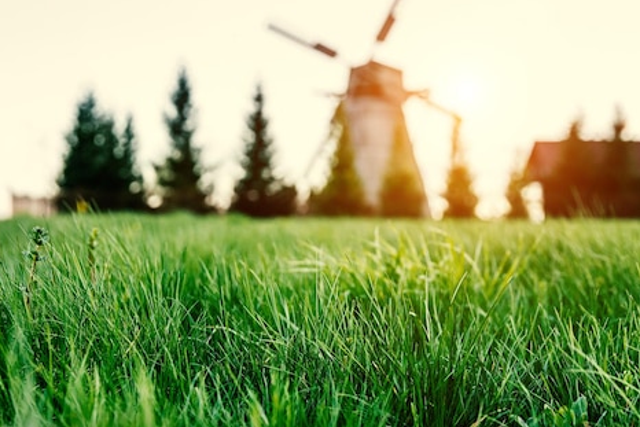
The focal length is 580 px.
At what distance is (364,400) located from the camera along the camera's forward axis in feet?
4.46

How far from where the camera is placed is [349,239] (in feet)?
13.6

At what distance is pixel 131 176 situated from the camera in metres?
36.6

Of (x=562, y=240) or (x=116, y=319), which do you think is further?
(x=562, y=240)

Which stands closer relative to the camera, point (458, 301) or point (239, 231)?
point (458, 301)

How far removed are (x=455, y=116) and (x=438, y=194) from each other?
394cm

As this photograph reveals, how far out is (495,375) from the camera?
1.48 m

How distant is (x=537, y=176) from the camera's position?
111ft

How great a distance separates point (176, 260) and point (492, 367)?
1.33 meters

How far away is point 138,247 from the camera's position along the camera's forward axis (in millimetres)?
2210

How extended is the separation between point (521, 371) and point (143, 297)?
3.72ft

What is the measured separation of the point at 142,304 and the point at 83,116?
38129 millimetres

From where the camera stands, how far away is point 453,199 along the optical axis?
25.1 meters

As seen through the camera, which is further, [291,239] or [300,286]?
[291,239]

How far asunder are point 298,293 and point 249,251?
4.30 ft

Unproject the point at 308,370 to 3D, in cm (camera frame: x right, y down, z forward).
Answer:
(-3, 40, 146)

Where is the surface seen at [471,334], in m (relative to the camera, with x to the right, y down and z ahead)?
(0.45, 0.35, 1.66)

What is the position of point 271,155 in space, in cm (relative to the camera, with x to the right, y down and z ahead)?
(-311, -370, 3756)

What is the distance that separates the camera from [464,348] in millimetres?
1534

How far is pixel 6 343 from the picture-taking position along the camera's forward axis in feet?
5.02

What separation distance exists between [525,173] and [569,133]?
7.32 metres

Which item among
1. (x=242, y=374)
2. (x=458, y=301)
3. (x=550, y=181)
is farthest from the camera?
(x=550, y=181)

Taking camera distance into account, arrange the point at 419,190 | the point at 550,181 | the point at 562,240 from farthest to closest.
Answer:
the point at 550,181 > the point at 419,190 > the point at 562,240
